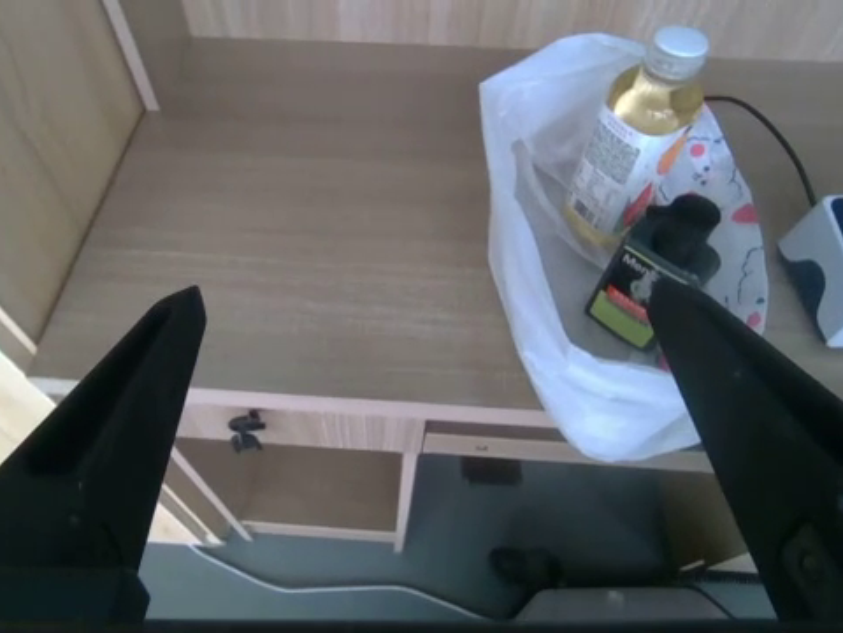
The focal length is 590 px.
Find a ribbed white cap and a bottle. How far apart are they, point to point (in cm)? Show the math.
Ribbed white cap: at (680, 46), depth ≈ 39.3 cm
Bottle: at (654, 106), depth ≈ 41.8 cm
Gap in the image plane ≈ 3.2 cm
Depth gap = 41.8 - 39.3 = 2.5 cm
Total distance = √(gap in the image plane² + depth gap²) = √(3.2² + 2.5²) = 4.1 cm
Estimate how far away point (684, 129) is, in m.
0.431
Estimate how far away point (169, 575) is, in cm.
104.1
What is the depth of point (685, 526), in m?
0.990
